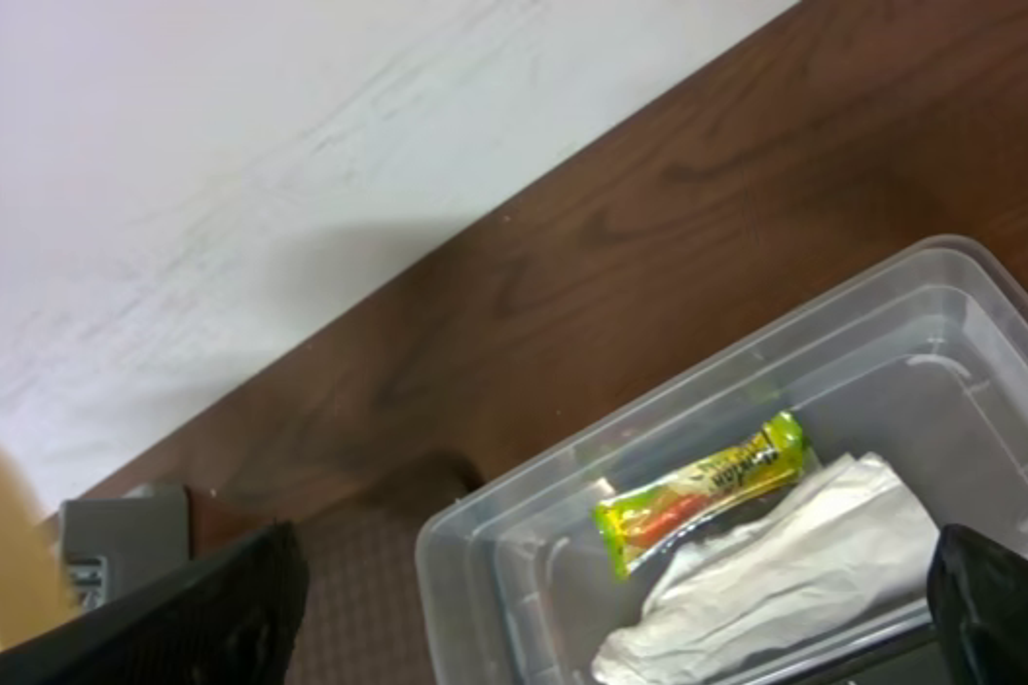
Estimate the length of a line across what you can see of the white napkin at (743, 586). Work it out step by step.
True span ≈ 19.3 cm
Opposite edges: (599, 653), (919, 506)
Span in pixels = √((919 - 599)² + (653 - 506)²) = 352 px
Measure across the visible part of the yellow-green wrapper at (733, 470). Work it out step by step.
True span ≈ 13.1 cm
Opposite edges: (606, 543), (802, 432)
Span in pixels = √((802 - 606)² + (543 - 432)²) = 225 px
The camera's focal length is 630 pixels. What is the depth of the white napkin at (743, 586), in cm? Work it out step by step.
Depth = focal length × true span / span in pixels = 630 × 19.3 / 352 = 34.5 cm
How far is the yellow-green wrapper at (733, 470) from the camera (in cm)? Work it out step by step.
Depth = focal length × true span / span in pixels = 630 × 13.1 / 225 = 36.7 cm
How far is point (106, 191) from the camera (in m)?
0.418
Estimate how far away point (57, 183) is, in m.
0.403
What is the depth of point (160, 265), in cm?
48.3
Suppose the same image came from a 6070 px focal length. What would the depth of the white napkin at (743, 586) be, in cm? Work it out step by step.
Depth = focal length × true span / span in pixels = 6070 × 19.3 / 352 = 332.8 cm
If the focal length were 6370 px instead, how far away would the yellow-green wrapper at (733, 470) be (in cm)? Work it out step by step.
Depth = focal length × true span / span in pixels = 6370 × 13.1 / 225 = 370.9 cm
